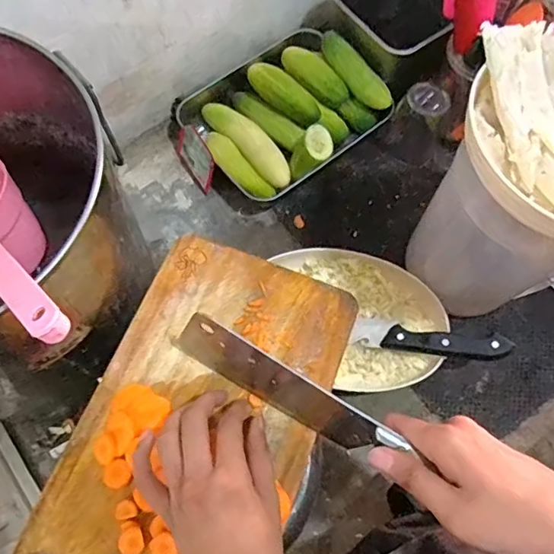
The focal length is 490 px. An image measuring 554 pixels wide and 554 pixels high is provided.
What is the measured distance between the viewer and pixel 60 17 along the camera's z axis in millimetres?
486

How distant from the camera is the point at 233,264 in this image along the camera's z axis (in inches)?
17.63

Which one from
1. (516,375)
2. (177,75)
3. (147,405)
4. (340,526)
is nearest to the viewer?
(147,405)

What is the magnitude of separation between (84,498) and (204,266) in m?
0.21

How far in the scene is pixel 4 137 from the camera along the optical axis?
0.52 m

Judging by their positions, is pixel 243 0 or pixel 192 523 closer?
pixel 192 523

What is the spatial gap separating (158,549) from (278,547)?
0.10 m

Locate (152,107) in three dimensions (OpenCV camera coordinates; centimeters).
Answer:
(-16.7, -22.7, 66.4)

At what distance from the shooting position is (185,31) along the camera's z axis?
600mm

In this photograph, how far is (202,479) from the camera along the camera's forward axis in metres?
0.32

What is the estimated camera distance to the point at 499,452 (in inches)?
12.27

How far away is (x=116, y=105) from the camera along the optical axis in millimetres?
613

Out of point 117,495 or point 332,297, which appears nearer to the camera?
point 117,495

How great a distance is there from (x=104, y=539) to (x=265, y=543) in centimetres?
13.2

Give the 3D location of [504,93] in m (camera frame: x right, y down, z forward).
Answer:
(0.171, -0.139, 0.373)

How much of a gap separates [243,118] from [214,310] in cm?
32.2

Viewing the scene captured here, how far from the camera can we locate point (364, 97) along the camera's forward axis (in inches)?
25.70

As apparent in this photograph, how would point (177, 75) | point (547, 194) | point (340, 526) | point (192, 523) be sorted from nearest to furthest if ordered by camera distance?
point (192, 523), point (547, 194), point (340, 526), point (177, 75)

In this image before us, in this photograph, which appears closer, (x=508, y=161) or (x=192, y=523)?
(x=192, y=523)

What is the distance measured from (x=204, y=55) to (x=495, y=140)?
0.43m

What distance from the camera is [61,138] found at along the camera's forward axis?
49.4 centimetres

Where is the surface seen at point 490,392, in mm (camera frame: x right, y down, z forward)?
(248, 134, 574)
